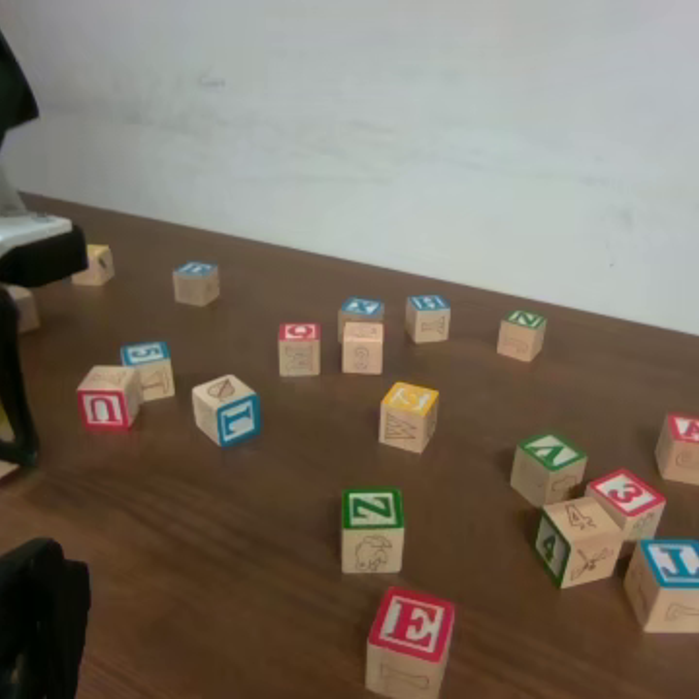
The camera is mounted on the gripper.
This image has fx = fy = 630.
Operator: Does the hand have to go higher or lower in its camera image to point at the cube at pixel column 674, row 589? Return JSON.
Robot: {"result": "down"}
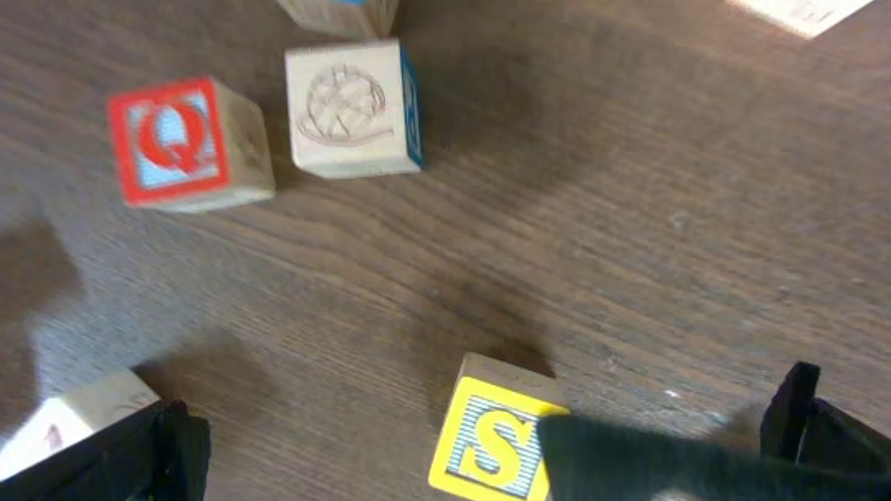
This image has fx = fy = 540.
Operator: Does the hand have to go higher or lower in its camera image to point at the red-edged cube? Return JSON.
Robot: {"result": "up"}
